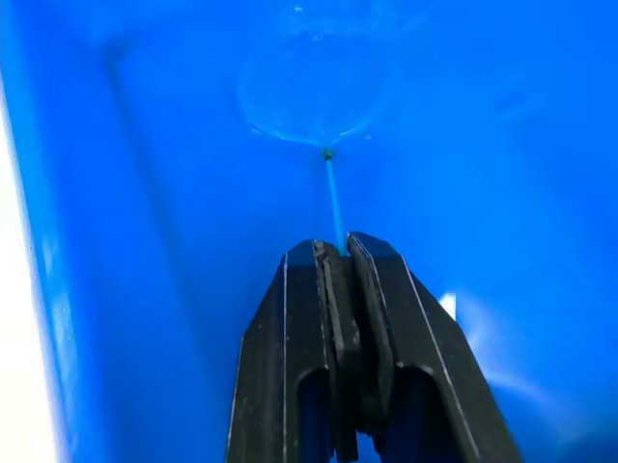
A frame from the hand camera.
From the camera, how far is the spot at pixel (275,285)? The spot at pixel (275,285) sits about 6.9 cm away.
